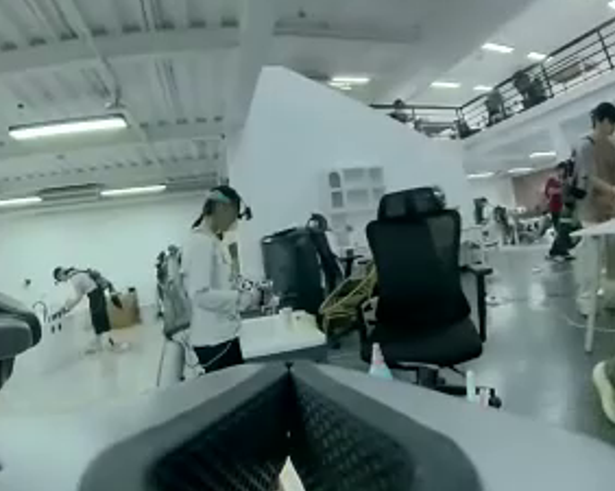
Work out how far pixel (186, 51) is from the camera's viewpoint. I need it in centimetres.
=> 202.5 centimetres
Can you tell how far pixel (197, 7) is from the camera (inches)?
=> 71.0 inches
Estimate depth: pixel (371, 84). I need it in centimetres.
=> 837.1 centimetres
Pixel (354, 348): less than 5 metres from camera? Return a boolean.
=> true
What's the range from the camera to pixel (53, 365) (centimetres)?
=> 357.0 centimetres
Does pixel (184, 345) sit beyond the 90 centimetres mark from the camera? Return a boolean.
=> true
